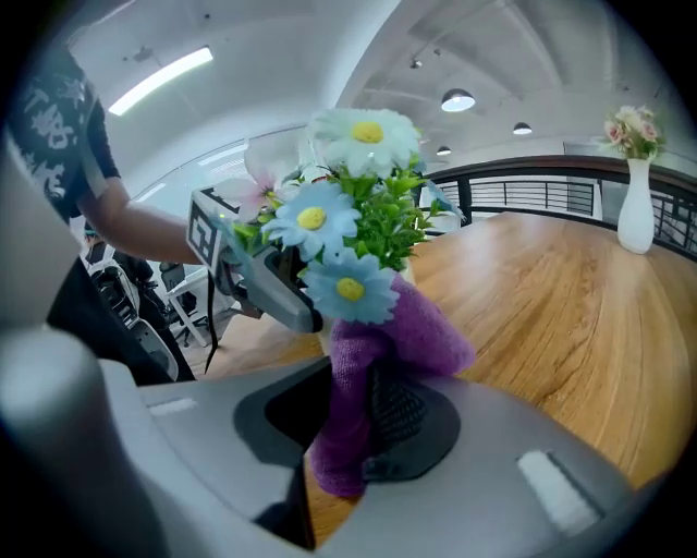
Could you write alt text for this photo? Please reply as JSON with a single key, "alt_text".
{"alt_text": "Fisheye view of a gripper holding a purple cloth beside artificial-looking daisies on a wooden table, with a white vase of flowers in the background."}
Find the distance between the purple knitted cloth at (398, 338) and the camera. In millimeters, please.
93
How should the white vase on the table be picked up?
Grip it gently around its body and keep it upright so the flowers don't spill out.
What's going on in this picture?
A gripper holds a purple cloth next to a bunch of blue and white daisy-like flowers at a wooden table, while a person on the left holds another device close to the flowers.
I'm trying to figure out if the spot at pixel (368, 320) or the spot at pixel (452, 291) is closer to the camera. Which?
spot at pixel (368, 320)
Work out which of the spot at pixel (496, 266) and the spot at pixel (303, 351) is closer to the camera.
spot at pixel (303, 351)
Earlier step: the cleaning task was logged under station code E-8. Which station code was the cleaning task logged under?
Station code E-8
